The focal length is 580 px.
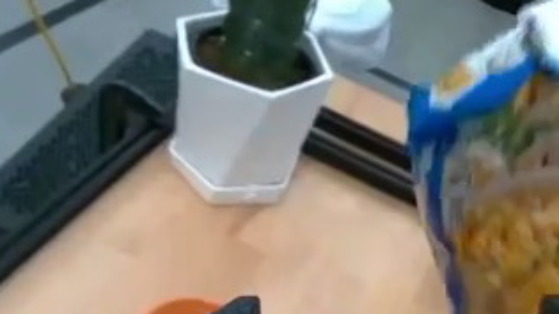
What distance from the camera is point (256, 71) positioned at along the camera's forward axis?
0.503m

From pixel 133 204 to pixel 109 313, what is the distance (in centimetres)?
11.7

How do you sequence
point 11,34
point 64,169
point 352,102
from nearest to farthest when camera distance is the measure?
1. point 352,102
2. point 64,169
3. point 11,34

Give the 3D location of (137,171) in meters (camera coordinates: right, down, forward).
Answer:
(-0.134, 0.015, 0.575)

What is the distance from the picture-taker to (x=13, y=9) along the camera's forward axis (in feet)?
7.425

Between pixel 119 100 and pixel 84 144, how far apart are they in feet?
1.303

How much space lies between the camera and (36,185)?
2.936ft

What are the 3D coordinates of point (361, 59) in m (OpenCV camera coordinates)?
(0.205, -0.239, 1.447)

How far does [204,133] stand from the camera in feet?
1.719

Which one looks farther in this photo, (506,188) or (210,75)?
(210,75)

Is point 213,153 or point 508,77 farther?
point 213,153

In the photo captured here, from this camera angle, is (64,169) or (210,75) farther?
(64,169)

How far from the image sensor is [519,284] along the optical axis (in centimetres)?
15.1

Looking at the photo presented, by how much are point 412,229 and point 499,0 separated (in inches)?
17.50

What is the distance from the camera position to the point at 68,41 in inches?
86.29

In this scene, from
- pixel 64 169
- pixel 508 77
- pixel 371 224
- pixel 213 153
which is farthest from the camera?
pixel 64 169

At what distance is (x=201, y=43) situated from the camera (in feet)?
1.720

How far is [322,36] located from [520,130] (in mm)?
1283

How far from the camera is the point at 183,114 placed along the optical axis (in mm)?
530

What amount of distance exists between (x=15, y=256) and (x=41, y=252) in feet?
0.075

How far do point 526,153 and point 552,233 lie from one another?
2.5 centimetres

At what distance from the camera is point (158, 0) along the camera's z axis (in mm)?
2556

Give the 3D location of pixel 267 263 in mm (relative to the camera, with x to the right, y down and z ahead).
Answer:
(-11, 97, 522)
